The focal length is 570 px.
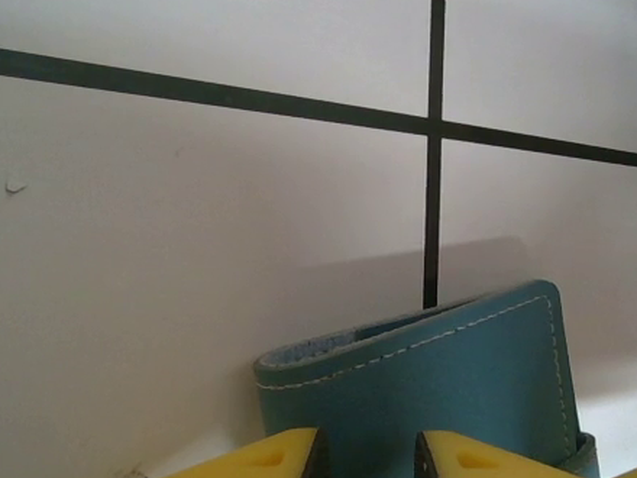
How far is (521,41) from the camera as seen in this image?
137 mm

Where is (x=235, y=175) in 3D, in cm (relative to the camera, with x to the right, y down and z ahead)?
(-1.5, -1.1, 10.5)

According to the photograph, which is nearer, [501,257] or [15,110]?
[15,110]

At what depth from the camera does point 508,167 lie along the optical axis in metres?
0.136

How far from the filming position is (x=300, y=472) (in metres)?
0.075

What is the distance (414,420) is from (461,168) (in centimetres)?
5.8

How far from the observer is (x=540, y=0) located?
0.140m

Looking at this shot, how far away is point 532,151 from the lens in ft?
0.458

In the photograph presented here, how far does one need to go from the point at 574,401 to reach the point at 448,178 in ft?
0.189

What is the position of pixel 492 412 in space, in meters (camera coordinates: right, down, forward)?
(0.034, 0.034, 0.109)

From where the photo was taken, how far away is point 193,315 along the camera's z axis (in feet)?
0.335

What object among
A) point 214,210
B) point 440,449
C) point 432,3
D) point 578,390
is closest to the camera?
point 440,449

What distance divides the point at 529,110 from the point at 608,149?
32 mm

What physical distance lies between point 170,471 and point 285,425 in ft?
0.075

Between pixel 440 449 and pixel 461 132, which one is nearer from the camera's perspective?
pixel 440 449

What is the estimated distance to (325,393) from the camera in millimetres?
95

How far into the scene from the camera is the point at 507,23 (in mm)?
135

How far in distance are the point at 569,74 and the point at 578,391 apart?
8.5 cm

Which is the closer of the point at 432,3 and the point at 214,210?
the point at 214,210

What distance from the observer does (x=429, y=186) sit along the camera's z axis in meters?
0.125

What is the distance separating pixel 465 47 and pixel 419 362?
0.073 metres

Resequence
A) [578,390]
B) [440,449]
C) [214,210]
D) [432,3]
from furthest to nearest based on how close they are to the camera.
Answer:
[578,390]
[432,3]
[214,210]
[440,449]

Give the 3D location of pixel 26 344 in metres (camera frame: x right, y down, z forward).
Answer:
(-0.045, 0.016, 0.091)
